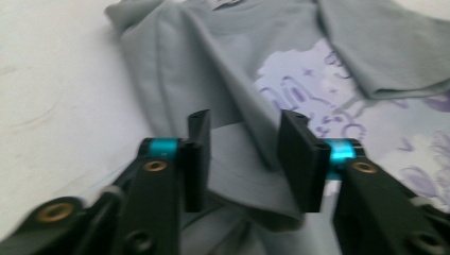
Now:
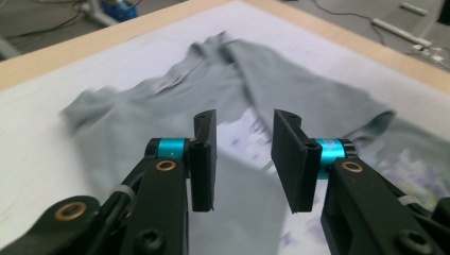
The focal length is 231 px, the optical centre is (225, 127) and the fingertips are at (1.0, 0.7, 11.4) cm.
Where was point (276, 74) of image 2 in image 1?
[356, 3]
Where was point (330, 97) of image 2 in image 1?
[425, 34]
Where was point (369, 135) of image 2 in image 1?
out of view
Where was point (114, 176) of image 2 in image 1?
[161, 85]
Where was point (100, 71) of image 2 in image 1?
out of view
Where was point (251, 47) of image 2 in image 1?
out of view
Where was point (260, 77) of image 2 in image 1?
[337, 4]
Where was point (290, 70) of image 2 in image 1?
[374, 1]
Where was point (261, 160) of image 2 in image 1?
[341, 96]
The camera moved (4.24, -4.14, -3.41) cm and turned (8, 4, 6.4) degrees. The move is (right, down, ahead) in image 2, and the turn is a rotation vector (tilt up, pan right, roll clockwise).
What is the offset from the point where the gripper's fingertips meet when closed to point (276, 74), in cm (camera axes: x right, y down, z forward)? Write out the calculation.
In image 1: (356, 3)
Lens distortion: small
Without the rotation = (356, 3) rotated by (-8, -4, -6.4) degrees = (317, 34)
Parallax in x = 317 − 276 = 41 px
Pixels from centre = 317 − 225 = 92 px
Depth = (focal length × move right − pixels from centre × move ahead) ÷ parallax = (231 × 4.24 − 92 × (-3.41)) ÷ 41 = (979.44 − (-313.72)) ÷ 41 = 1293.16 ÷ 41 = 31.5 cm
Right of the camera = (x − centre x) × depth ÷ focal length = (276 − 225) × 31.5 ÷ 231 = 7.0 cm
Down from the camera = (y − centre y) × depth ÷ focal length = (74 − 127) × 31.5 ÷ 231 = -7.2 cm
Offset = (right, down, depth) − fingertips = (7.0, -7.2, 31.5) − (1.0, 0.7, 11.4) = (6.0, -7.9, 20.1) cm
Would the fingertips close on that exact spot? no
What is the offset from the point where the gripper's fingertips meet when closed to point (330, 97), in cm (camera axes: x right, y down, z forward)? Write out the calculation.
In image 1: (425, 34)
Lens distortion: small
Without the rotation = (425, 34) rotated by (-8, -4, -6.4) degrees = (381, 55)
Parallax in x = 381 − 330 = 51 px
Pixels from centre = 381 − 225 = 156 px
Depth = (focal length × move right − pixels from centre × move ahead) ÷ parallax = (231 × 4.24 − 156 × (-3.41)) ÷ 51 = (979.44 − (-531.96)) ÷ 51 = 1511.4 ÷ 51 = 29.6 cm
Right of the camera ≈ 13.6 cm
Down from the camera ≈ -3.9 cm
Offset = (right, down, depth) − fingertips = (13.6, -3.9, 29.6) − (1.0, 0.7, 11.4) = (12.6, -4.6, 18.2) cm
Would the fingertips close on that exact spot? no
